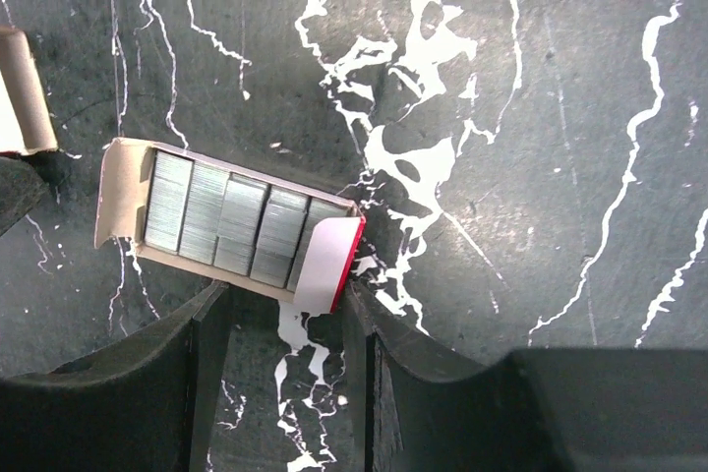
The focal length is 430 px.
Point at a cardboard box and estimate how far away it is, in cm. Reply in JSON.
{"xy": [130, 152], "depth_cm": 13.7}
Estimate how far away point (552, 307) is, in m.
0.144
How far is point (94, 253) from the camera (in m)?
0.162
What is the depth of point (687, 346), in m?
0.142
